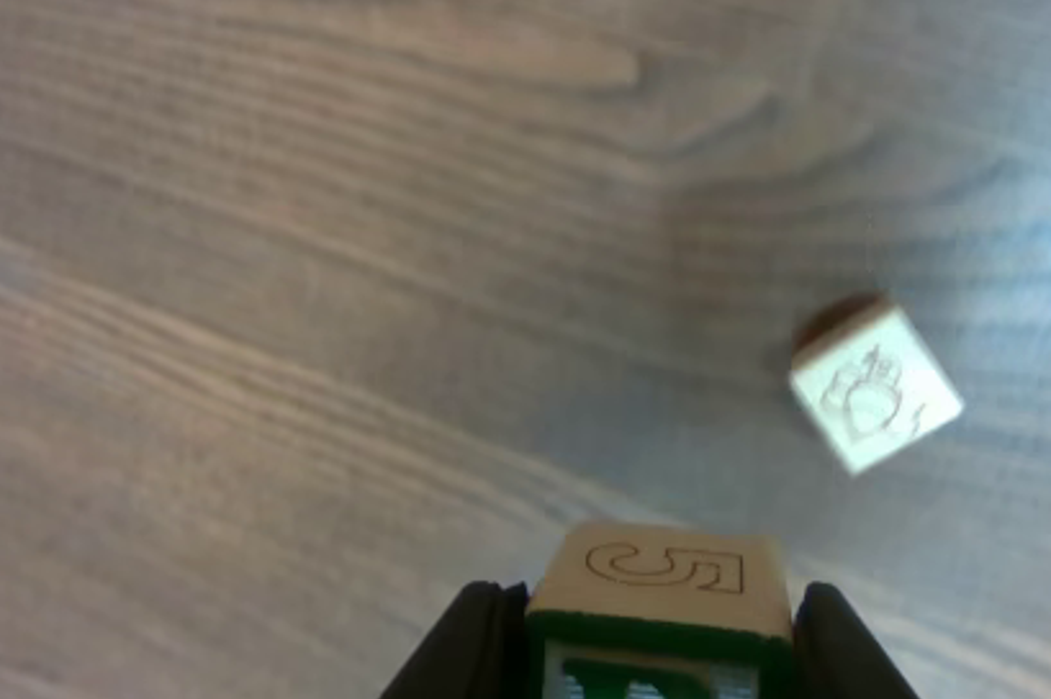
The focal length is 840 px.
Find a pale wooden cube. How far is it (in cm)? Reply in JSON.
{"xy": [874, 391], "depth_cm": 19.8}
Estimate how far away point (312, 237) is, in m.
0.263
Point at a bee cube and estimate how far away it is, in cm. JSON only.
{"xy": [659, 620], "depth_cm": 8.7}
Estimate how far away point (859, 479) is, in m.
0.233
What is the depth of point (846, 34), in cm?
21.4
